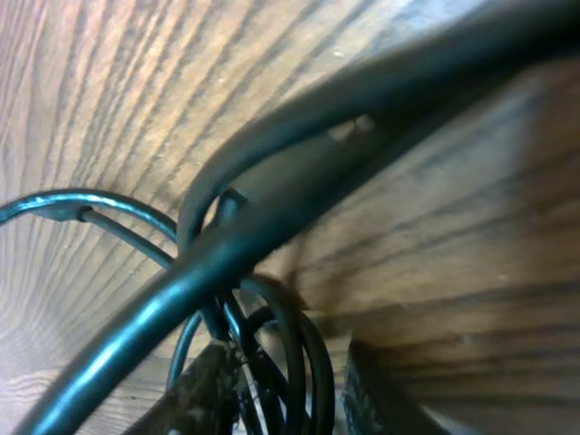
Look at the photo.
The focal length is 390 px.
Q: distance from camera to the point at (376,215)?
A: Close to 8.1 centimeters.
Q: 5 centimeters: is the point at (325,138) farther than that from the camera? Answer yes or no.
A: Yes
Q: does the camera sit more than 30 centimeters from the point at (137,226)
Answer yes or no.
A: No
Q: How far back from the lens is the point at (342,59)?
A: The point at (342,59) sits about 7.5 centimeters away.
